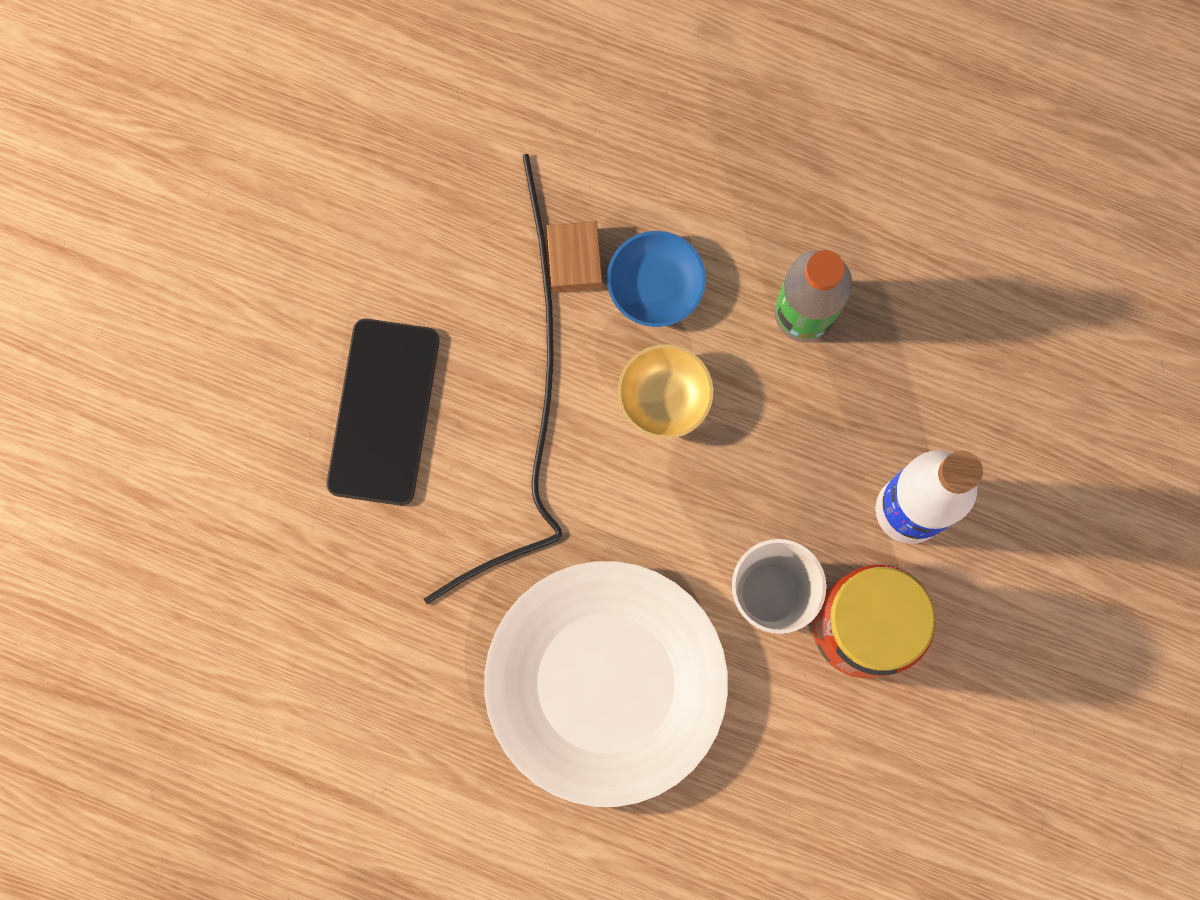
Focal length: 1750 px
[INFO] the block at (574, 257) / the jar at (875, 622) distance: 0.4 meters
[INFO] depth to the jar at (875, 622): 1.4 meters
[INFO] depth at the cup at (779, 586): 1.5 meters
[INFO] estimated 3D distance, the bowl at (665, 391) to the cup at (779, 586): 0.2 meters
[INFO] the point at (977, 476) z-depth: 1.3 meters
[INFO] distance from camera to the block at (574, 257): 1.5 meters
[INFO] camera-to-bowl at (665, 391) distance: 1.5 meters
[INFO] depth at the point at (801, 177): 1.6 meters
